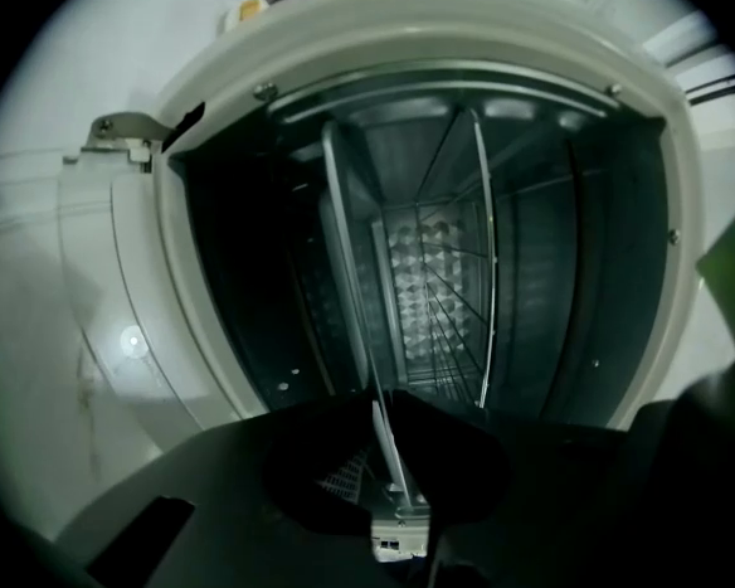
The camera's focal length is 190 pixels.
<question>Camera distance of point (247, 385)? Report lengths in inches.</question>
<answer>around 3.1 in</answer>
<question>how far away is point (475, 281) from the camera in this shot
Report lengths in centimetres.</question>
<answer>around 25.5 cm</answer>
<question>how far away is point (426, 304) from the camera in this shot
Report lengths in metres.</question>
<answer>around 0.286 m</answer>
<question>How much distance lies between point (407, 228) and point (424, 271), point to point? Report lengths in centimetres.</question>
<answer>around 6.7 cm</answer>
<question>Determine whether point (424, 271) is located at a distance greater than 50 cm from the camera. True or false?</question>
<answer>false</answer>
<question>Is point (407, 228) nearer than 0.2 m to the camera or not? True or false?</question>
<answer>false</answer>
